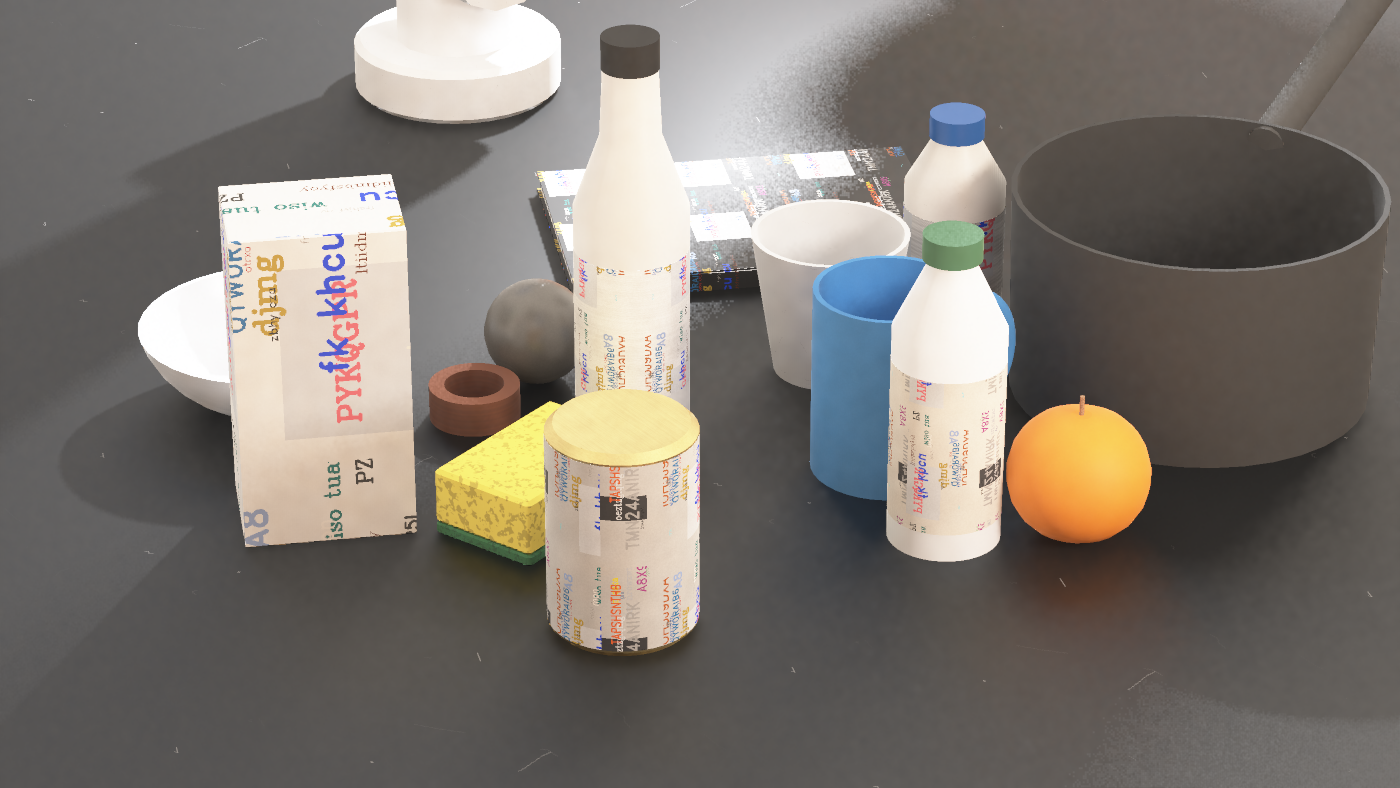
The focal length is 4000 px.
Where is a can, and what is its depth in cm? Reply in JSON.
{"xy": [622, 521], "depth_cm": 187.9}
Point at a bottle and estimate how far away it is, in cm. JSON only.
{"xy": [947, 404], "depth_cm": 195.8}
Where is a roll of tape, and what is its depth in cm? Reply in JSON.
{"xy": [474, 399], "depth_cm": 211.2}
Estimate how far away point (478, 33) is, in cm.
248.0
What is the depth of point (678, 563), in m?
1.903
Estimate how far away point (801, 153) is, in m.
2.412
